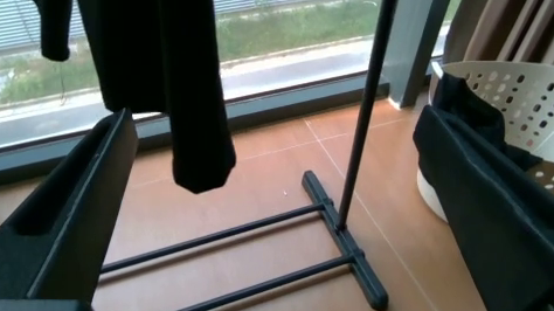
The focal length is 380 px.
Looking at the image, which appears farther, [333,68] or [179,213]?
[333,68]

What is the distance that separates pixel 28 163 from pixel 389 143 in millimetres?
1205

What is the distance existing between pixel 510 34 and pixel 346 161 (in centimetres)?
74.1

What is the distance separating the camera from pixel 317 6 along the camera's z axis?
1238 mm

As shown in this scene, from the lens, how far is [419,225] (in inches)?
44.76

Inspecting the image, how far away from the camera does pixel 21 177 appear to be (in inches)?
45.81

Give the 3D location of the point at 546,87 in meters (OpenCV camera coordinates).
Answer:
(0.776, -0.199, 1.145)

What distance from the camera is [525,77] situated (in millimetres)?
1157

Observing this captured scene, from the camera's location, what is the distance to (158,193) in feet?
3.842

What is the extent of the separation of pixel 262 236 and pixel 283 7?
2.325 feet

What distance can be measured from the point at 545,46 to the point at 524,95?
28.3cm

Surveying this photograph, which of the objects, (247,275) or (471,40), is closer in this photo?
(247,275)

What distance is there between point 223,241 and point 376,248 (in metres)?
0.418

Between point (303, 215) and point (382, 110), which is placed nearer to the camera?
point (303, 215)

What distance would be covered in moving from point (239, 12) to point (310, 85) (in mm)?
414

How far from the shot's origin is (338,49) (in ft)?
4.556

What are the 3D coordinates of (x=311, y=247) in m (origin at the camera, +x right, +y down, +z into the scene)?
(0.092, 0.250, 1.069)

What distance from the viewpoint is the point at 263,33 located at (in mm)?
1237

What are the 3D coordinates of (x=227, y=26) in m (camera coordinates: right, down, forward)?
(-0.157, -0.407, 1.178)

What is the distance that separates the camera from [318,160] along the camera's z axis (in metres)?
1.288

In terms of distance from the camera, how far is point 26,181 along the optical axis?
3.848ft
